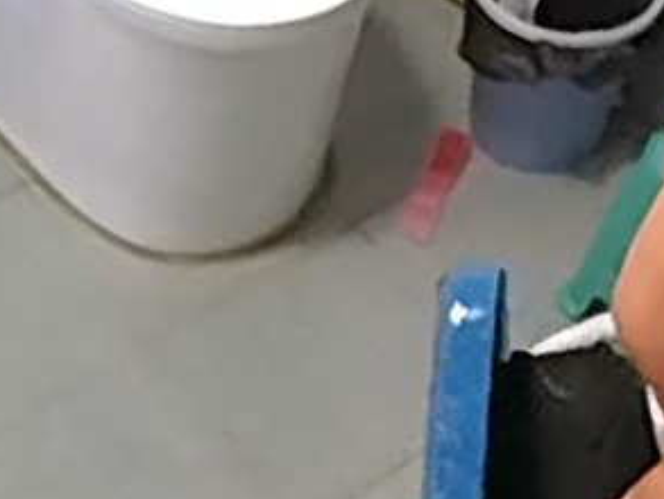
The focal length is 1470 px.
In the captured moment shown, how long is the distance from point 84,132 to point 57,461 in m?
0.354

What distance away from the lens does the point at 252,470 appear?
58.54 inches

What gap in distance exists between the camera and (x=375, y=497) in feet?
4.286

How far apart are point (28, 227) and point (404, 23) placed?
1.755ft

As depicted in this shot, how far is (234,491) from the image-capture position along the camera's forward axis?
1468 mm

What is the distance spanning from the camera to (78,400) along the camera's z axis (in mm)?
1475

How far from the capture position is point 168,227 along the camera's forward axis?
5.309 ft

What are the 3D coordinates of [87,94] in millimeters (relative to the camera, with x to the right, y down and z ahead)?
(-253, -161, 1521)

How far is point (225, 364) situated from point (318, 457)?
13.8 centimetres

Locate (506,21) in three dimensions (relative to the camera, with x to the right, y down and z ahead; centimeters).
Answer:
(17.9, -23.6, 159.1)

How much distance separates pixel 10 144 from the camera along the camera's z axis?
1686 millimetres

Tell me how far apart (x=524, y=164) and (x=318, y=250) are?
0.900ft

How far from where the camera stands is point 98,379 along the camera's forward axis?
1498 millimetres

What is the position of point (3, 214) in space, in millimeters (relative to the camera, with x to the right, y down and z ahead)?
(-371, -41, 1642)

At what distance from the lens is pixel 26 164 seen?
5.513ft

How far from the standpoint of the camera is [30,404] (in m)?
1.541

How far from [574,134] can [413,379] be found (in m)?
0.379
